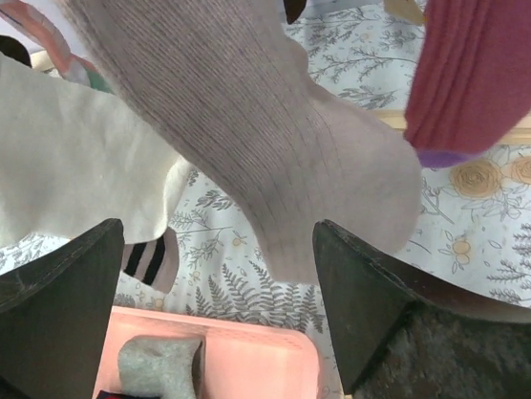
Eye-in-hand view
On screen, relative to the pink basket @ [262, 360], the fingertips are higher.
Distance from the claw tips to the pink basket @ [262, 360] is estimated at 26.7 centimetres.
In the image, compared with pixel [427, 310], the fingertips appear higher.
